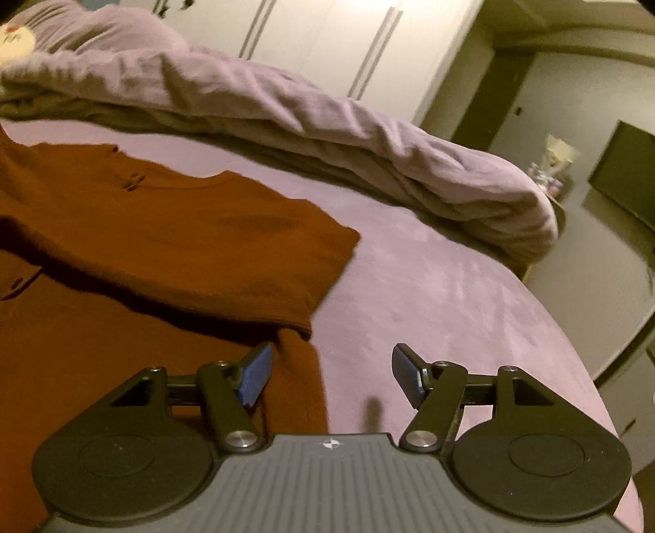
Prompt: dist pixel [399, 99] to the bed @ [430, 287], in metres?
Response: 1.880

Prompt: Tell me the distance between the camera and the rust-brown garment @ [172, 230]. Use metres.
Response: 0.220

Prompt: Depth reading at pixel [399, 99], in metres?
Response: 1.740

